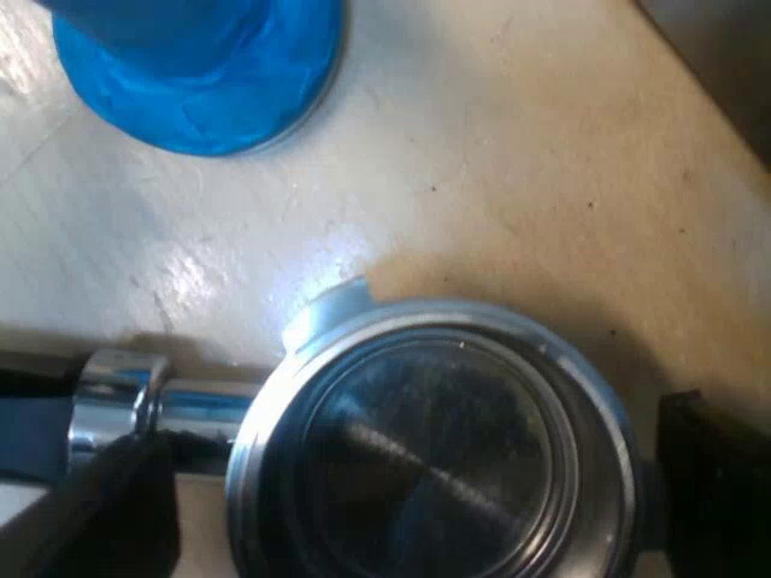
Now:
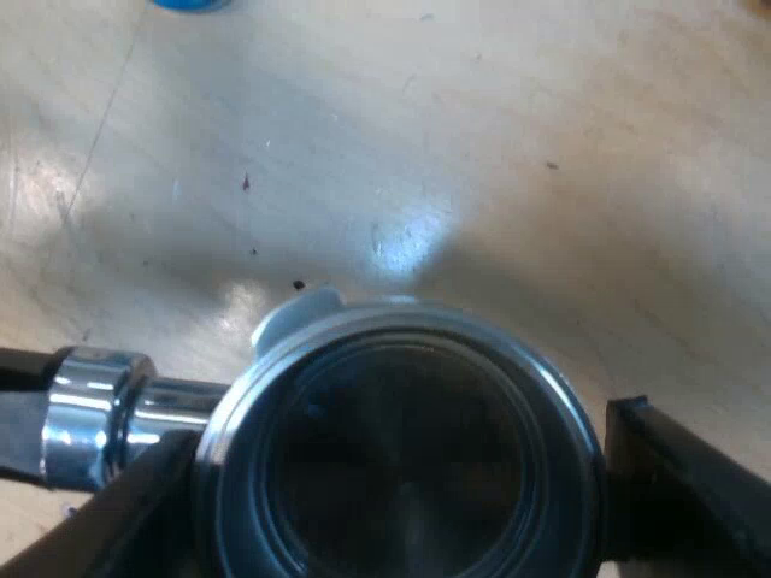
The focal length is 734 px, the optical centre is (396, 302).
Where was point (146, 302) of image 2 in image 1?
out of view
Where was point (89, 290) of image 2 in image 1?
out of view
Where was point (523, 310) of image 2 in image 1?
out of view
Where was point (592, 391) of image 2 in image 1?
out of view
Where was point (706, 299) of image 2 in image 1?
out of view
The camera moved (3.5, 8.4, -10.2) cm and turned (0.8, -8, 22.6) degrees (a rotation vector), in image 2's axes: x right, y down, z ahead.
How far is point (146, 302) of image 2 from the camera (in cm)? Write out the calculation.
Match in image 1: out of view, so can't triangulate
Depth by eye ≈ 26.4 cm
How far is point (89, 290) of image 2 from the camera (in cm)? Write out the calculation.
Match in image 1: out of view, so can't triangulate
Depth by eye ≈ 26.6 cm
